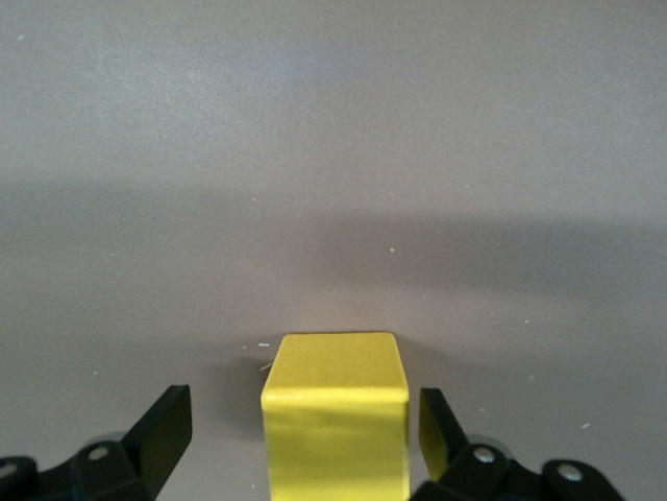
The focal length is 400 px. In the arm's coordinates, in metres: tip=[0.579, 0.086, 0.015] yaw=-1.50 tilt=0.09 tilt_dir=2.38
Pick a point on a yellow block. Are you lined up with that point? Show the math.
Yellow block: at (334, 418)
Where the gripper would land: (309, 399)
Offset right in the picture ~ 0.012 m
Offset up in the picture ~ 0.008 m (as if seen from straight overhead; perspective puts the point's pixel below the landing spot)
Picture right, in the arm's axes = (cos(yaw), sin(yaw)) = (cos(-1.50), sin(-1.50)) = (0.071, -0.997)
Picture up, in the arm's axes = (-sin(yaw), cos(yaw)) = (0.997, 0.071)
Move = offset right * picture right + offset up * picture up = 0.012 * (0.071, -0.997) + 0.008 * (0.997, 0.071) = (0.009, -0.011) m
Target = tip + move = (0.579, 0.086) + (0.009, -0.011) = (0.588, 0.075) m
Length of the move = sqrt(0.009**2 + (-0.011)**2) = 0.014 m
Lined up (within 0.02 m)? 0.014 < 0.02, so yes
